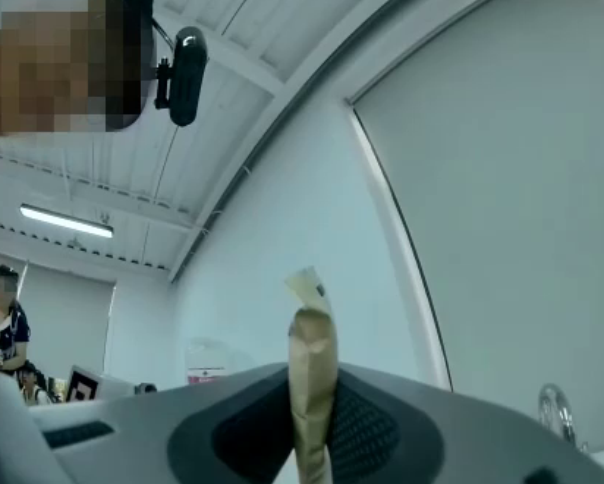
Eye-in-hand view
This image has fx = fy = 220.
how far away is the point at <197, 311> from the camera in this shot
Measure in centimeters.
I'd estimate 215.5 cm.

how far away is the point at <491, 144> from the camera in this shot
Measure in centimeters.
I'd estimate 58.6 cm.

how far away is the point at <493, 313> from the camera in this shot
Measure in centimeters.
I'd estimate 47.8 cm.

